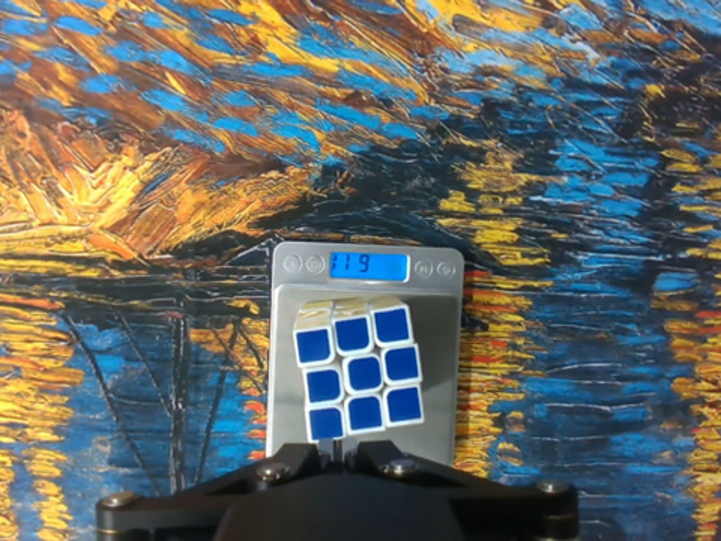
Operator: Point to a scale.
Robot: (443, 374)
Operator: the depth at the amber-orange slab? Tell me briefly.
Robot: I don't see an amber-orange slab.
